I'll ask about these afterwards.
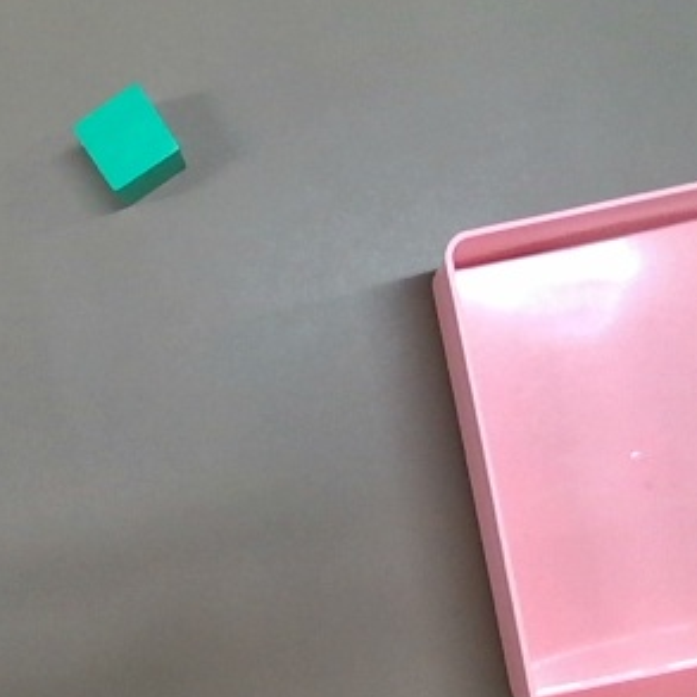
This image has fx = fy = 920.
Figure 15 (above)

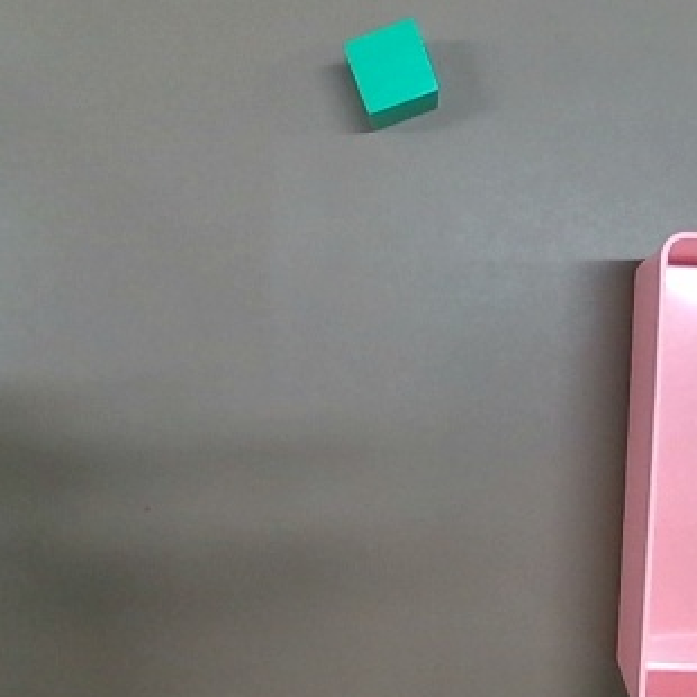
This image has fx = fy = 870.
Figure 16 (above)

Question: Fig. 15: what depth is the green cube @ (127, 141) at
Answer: That's 0.557 meters.

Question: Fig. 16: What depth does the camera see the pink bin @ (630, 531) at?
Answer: Close to 0.606 meters.

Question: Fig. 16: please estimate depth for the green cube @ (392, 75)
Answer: Maybe 0.552 meters.

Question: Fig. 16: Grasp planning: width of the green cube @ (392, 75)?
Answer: It measures about 0.050 meters.

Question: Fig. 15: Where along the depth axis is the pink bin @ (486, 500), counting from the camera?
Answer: Close to 0.569 meters.

